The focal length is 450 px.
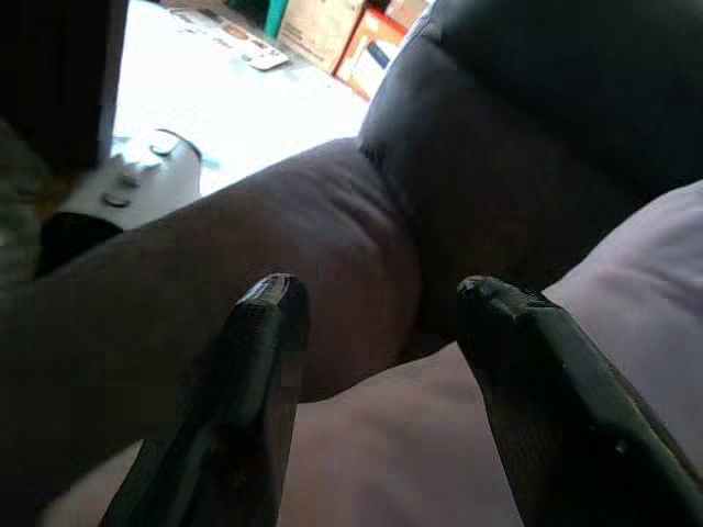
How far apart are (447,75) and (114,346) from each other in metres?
0.516

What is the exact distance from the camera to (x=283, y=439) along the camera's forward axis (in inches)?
2.99

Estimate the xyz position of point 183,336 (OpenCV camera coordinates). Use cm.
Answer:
(-11.5, 5.2, 30.0)

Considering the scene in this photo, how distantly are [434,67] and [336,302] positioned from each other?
37.1 cm

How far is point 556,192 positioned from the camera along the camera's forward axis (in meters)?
0.577

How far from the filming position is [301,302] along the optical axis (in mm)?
96

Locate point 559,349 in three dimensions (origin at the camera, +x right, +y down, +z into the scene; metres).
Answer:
(0.031, 0.013, 0.066)

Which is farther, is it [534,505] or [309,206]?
[309,206]

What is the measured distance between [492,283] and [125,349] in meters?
0.254

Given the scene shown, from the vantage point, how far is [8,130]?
110.7 centimetres

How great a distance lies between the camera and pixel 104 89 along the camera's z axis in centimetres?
88.6

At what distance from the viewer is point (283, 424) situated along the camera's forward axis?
0.242 feet

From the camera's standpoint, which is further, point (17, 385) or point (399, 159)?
point (399, 159)

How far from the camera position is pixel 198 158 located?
3.483ft

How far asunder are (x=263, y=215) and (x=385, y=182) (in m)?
0.240

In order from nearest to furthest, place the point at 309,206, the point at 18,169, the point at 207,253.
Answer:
the point at 207,253 < the point at 309,206 < the point at 18,169

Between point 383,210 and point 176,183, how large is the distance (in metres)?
0.541

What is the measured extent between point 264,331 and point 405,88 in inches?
23.63

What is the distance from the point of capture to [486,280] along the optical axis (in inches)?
3.89

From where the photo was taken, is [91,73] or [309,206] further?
[91,73]

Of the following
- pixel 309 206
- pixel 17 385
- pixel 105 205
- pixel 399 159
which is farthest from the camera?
pixel 105 205

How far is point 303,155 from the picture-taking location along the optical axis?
0.601 metres

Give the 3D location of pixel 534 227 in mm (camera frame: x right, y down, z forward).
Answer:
(240, -44, 585)
